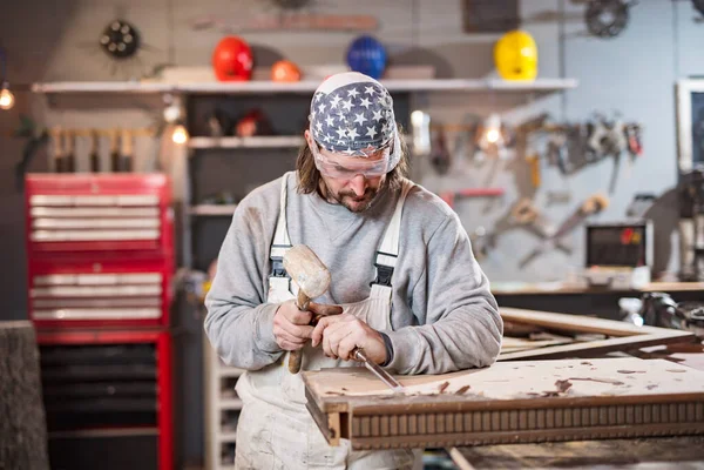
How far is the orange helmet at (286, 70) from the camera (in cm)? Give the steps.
Opposite edges: (270, 72), (301, 72)
Actual size ≈ 19.7 cm
Apparent size = 301 - 270 = 31 px
Focal length ≈ 820 px
Distance = focal length × actual size / apparent size = 820 × 19.7 / 31 = 521.1 cm
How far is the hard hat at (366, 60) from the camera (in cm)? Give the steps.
Opposite edges: (347, 48), (386, 62)
Actual size ≈ 27.2 cm
Apparent size = √((386 - 347)² + (62 - 48)²) = 41 px
Distance = focal length × actual size / apparent size = 820 × 27.2 / 41 = 544.0 cm
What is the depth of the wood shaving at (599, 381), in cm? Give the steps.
Opposite edges: (569, 377), (623, 383)
Actual size ≈ 10.8 cm
Apparent size = √((623 - 569)² + (383 - 377)²) = 54 px
Distance = focal length × actual size / apparent size = 820 × 10.8 / 54 = 164.0 cm
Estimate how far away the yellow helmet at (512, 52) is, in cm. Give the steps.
Opposite edges: (515, 29), (515, 80)
Actual size ≈ 33.3 cm
Apparent size = 80 - 29 = 51 px
Distance = focal length × actual size / apparent size = 820 × 33.3 / 51 = 535.4 cm
